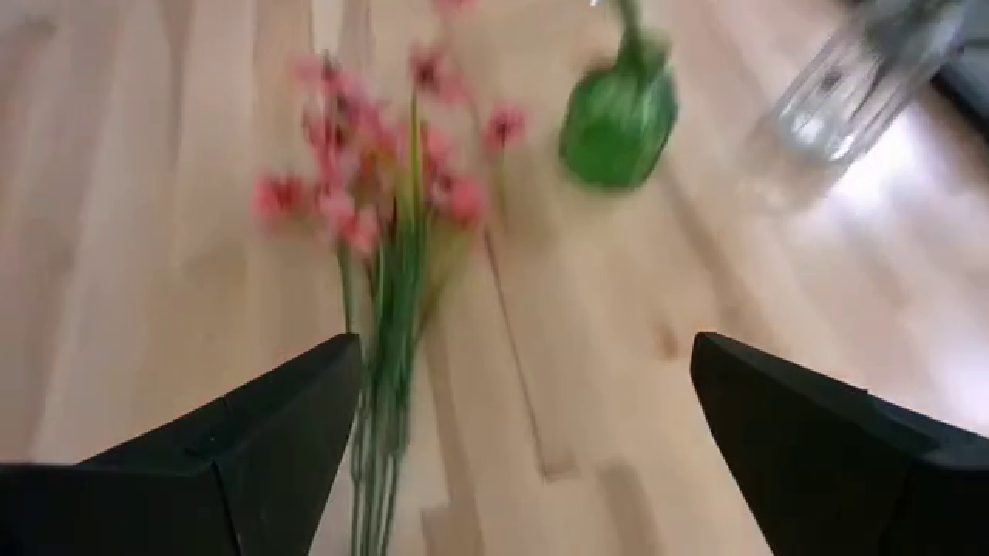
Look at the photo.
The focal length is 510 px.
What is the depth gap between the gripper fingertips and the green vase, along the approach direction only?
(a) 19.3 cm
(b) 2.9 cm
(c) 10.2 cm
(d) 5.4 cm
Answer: a
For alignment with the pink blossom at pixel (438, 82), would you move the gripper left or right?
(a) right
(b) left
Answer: b
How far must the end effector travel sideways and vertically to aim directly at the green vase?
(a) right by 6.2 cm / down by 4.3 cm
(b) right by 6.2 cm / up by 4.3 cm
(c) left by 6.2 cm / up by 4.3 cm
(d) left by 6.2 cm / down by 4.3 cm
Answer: b
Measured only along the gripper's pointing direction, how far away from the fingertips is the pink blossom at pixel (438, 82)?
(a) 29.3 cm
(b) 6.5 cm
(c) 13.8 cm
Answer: a
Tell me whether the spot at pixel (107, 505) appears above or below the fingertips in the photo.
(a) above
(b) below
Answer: b
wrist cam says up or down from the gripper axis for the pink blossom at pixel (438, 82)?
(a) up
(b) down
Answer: a
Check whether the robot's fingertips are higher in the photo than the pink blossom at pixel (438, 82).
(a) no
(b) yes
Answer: a
